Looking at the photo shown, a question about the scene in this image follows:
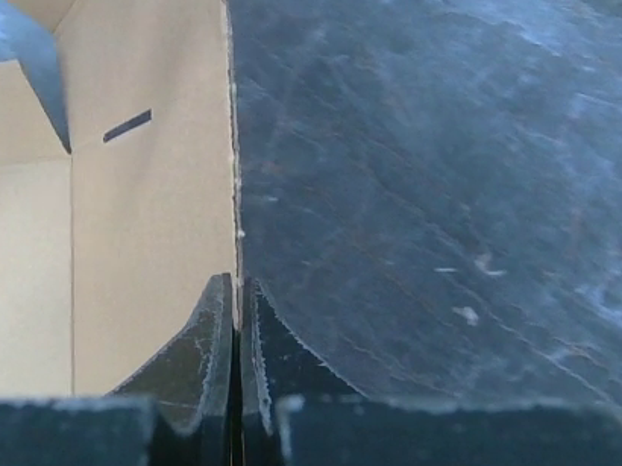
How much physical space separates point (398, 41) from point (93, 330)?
0.203 m

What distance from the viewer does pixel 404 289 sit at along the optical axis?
0.290 meters

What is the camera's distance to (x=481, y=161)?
0.948 ft

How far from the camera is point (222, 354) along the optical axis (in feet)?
0.315

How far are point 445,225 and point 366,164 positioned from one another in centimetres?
4.8

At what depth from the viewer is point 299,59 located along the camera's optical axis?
0.314 meters

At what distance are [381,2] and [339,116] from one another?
0.063 m

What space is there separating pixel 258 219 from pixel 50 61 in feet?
0.560

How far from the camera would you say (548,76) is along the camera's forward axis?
28.7 cm

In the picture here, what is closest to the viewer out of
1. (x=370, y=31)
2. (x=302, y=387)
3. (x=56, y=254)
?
(x=302, y=387)

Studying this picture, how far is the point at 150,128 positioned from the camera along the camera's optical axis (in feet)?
0.651

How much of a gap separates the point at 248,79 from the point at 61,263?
137 mm

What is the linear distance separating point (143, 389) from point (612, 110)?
0.265m

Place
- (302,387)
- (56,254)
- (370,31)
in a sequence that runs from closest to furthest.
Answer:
(302,387), (56,254), (370,31)

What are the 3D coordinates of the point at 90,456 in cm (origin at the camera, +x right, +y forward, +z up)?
(-1.2, 3.1, -1.2)

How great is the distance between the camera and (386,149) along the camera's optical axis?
0.299 meters

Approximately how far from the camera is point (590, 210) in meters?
0.277

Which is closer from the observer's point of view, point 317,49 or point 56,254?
point 56,254

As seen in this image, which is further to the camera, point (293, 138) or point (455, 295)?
point (293, 138)

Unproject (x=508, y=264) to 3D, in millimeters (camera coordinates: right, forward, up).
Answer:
(90, 282, -14)

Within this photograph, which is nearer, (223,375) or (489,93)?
(223,375)

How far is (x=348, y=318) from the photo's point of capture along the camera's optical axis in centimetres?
29.4

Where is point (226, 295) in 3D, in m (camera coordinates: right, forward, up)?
(-0.019, 0.131, -0.014)
